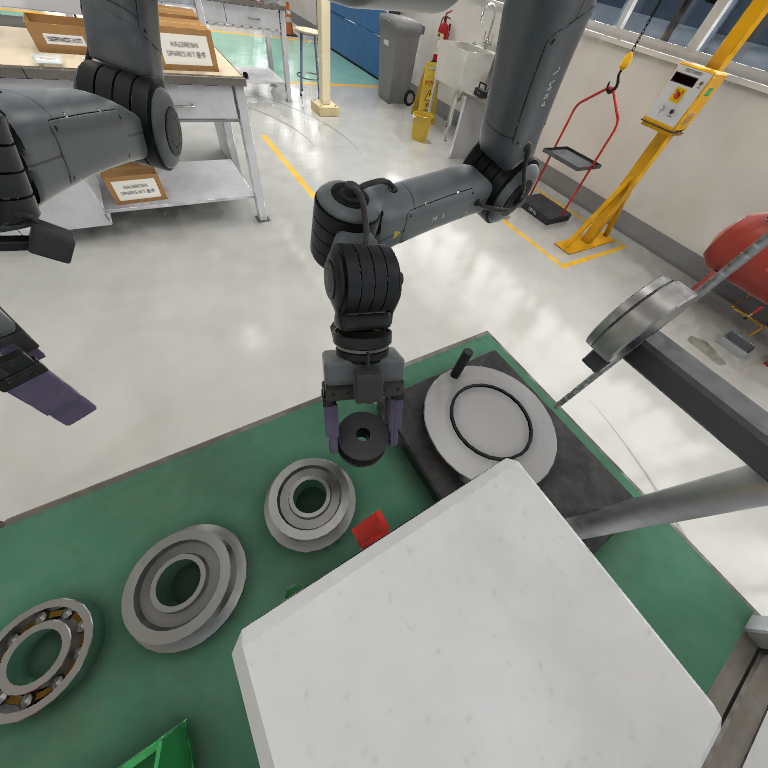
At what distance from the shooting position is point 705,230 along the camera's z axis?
2784 mm

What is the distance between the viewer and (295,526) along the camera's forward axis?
17.79 inches

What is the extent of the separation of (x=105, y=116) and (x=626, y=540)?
97.2 centimetres

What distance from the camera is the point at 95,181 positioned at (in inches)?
78.57

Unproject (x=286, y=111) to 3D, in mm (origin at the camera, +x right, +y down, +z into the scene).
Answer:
(-1290, -3605, 3921)

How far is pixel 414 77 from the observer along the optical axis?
16.254 feet

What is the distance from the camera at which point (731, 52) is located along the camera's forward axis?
1927 mm

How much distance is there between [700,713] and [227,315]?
2.099 metres

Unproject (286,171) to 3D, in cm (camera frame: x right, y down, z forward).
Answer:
(-98.0, -213.7, 298.0)

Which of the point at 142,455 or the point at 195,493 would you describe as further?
the point at 142,455

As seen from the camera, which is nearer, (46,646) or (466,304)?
(46,646)

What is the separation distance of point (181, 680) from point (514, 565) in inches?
17.71

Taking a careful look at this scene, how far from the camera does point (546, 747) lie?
166 mm

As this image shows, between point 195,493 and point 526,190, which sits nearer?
point 526,190

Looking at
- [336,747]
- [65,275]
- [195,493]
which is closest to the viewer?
[336,747]

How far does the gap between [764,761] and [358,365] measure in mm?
651

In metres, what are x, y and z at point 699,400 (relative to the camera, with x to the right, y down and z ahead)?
(0.301, 0.016, 0.283)

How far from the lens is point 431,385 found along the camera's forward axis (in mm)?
610

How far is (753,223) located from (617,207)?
913mm

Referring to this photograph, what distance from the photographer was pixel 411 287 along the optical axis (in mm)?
2235

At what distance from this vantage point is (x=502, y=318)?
7.177ft

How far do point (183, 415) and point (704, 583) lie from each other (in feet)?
5.889

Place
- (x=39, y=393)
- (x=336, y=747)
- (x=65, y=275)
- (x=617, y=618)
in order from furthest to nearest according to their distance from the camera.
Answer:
1. (x=65, y=275)
2. (x=39, y=393)
3. (x=617, y=618)
4. (x=336, y=747)
